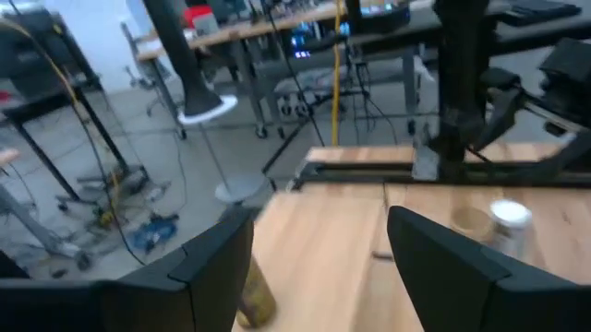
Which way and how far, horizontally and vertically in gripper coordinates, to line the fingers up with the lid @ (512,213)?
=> 29.8 cm right / 15.1 cm down
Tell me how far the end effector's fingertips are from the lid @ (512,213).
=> 43.8 cm
